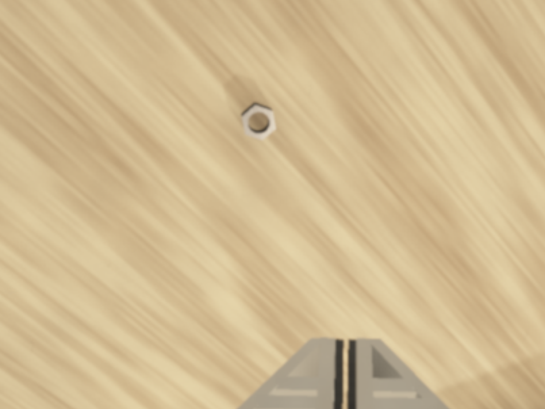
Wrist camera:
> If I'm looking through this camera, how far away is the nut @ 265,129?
0.279 m
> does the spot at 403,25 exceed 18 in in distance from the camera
Nope
